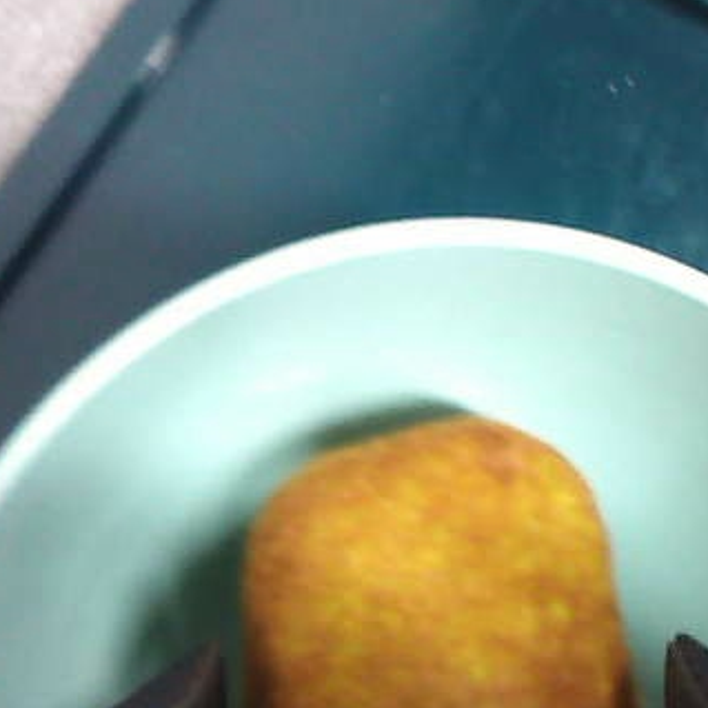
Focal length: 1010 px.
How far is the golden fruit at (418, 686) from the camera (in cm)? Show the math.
Actual size ≈ 5.0 cm
Opposite edges: (238, 686), (635, 686)
Size in pixels = 635 − 238 = 397 px
Depth = focal length × actual size / size in pixels = 1010 × 5.0 / 397 = 12.7 cm
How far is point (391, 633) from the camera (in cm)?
11.9
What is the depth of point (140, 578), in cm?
13.9
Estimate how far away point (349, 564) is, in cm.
12.3
